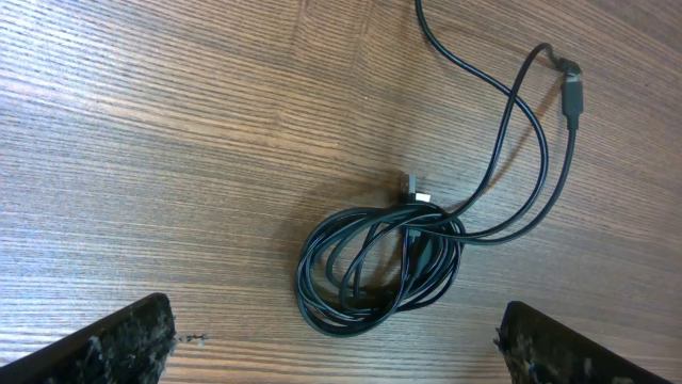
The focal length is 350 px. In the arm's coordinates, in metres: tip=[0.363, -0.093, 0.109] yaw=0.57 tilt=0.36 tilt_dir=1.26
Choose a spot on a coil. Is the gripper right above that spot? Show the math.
Coil: pixel (379, 266)
Going straight down, the gripper lands at: (283, 204)
Offset right in the image ≈ 0.066 m
Offset up in the image ≈ -0.049 m
Image right, in the arm's axes = (cos(yaw), sin(yaw)) = (cos(0.57), sin(0.57)) = (0.842, 0.540)
Image up, in the arm's axes = (-sin(yaw), cos(yaw)) = (-0.540, 0.842)
Move = offset right × image right + offset up × image up = 0.066 × (0.842, 0.540) + (-0.049) × (-0.540, 0.842) = (0.082, -0.006) m
Goal = tip + move = (0.363, -0.093) + (0.082, -0.006) = (0.445, -0.099) m
Distance to move = √(0.082² + (-0.006)²) = 0.082 m
Lined up (within 0.02 m)? 0.082 ≥ 0.02, so no
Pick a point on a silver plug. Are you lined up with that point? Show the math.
Silver plug: pixel (415, 192)
Going straight down, the gripper lands at: (283, 204)
Offset right in the image ≈ 0.088 m
Offset up in the image ≈ 0.002 m
Image right, in the arm's axes = (cos(yaw), sin(yaw)) = (cos(0.57), sin(0.57)) = (0.842, 0.540)
Image up, in the arm's axes = (-sin(yaw), cos(yaw)) = (-0.540, 0.842)
Move = offset right × image right + offset up × image up = 0.088 × (0.842, 0.540) + 0.002 × (-0.540, 0.842) = (0.073, 0.049) m
Goal = tip + move = (0.363, -0.093) + (0.073, 0.049) = (0.436, -0.044) m
Distance to move = √(0.073² + 0.049²) = 0.088 m
Lined up (within 0.02 m)? 0.088 ≥ 0.02, so no
